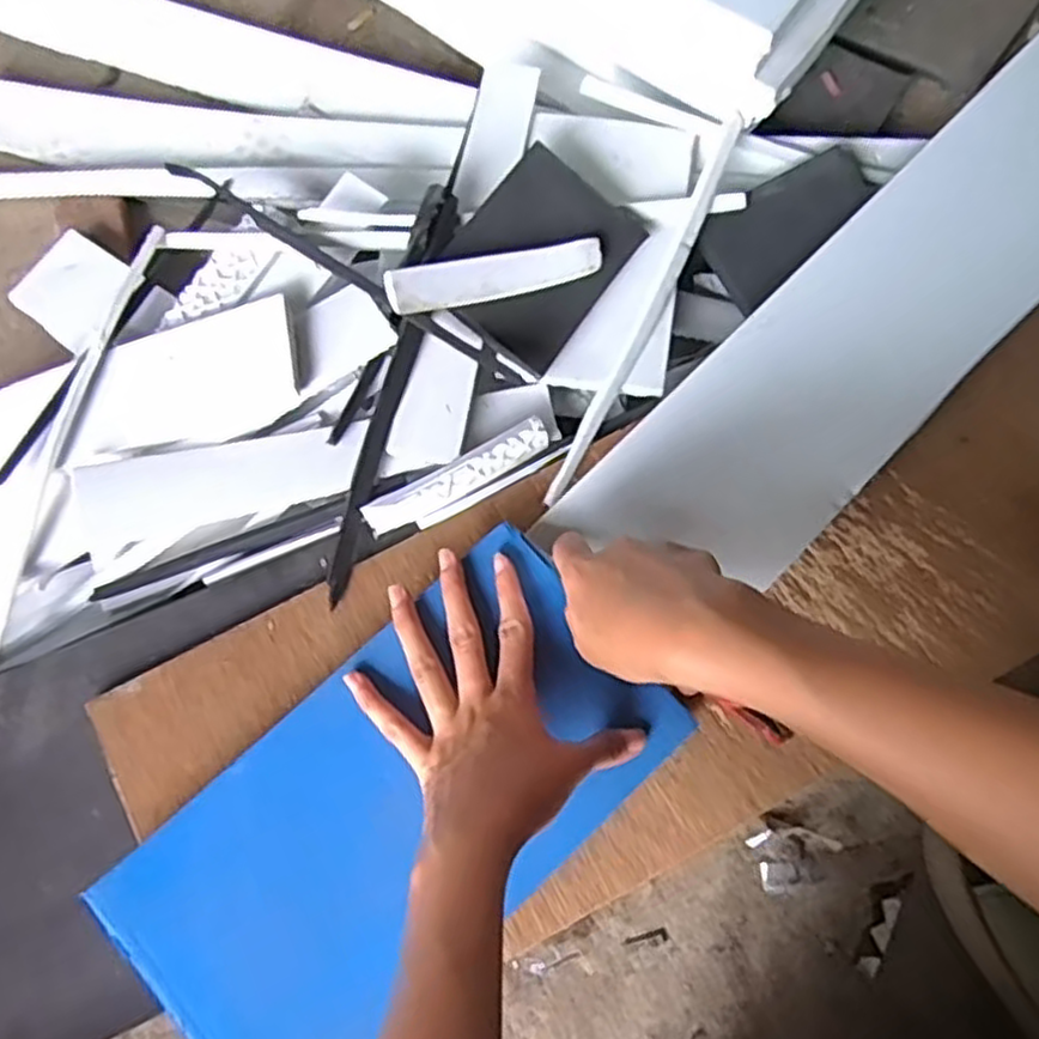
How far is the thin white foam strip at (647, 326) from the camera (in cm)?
52.5
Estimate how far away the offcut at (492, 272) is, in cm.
50.1
